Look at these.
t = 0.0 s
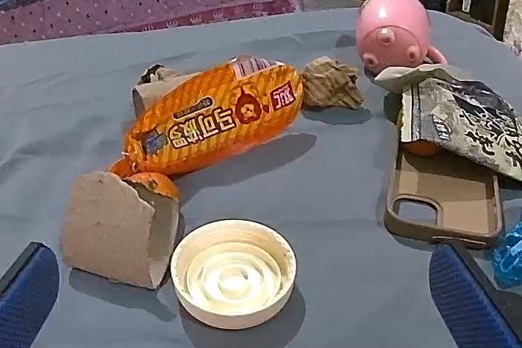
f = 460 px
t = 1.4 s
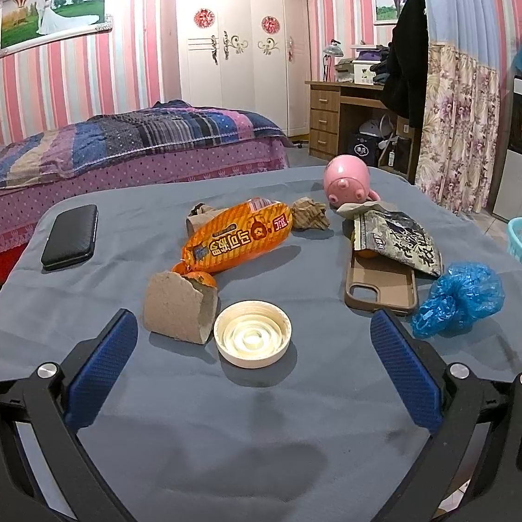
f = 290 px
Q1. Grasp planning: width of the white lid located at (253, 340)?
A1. ~0.061m

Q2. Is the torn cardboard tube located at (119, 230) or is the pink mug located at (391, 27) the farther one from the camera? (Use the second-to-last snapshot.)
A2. the pink mug

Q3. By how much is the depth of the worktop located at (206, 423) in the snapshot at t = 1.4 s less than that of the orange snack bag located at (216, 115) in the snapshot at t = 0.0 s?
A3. 0.164m

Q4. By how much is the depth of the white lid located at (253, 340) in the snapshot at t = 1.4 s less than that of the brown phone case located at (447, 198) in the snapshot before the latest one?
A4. 0.054m

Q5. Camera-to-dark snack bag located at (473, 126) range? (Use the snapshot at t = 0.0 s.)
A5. ~0.294m

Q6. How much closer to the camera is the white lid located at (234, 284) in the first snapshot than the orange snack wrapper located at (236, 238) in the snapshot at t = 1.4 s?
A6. 0.109m

